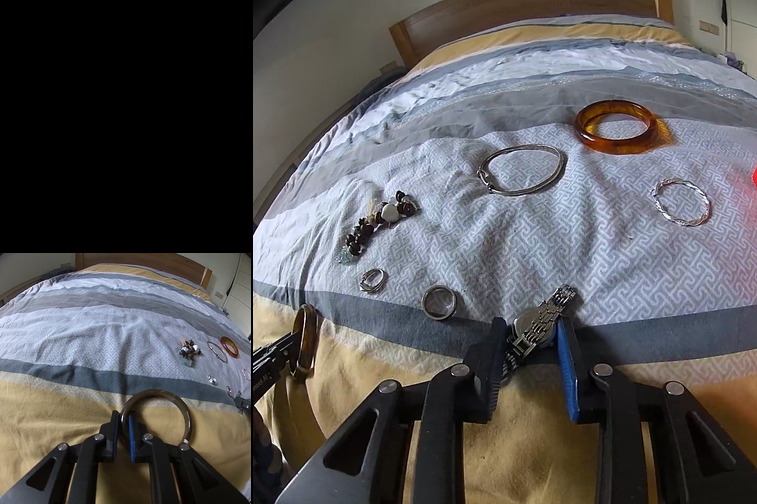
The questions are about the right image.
The distance from point column 429, row 103 to the silver watch at column 541, row 329 is 0.474 m.
Point column 662, row 133 sits 0.154 m from the camera.
From the viewpoint of this photo, the silver watch at column 541, row 329 is 0.101 m away.
The distance from the camera to point column 454, row 146 is 0.217 m.
Between point column 429, row 103 and point column 430, row 292, the nearer to the camera turns out to be point column 430, row 292.
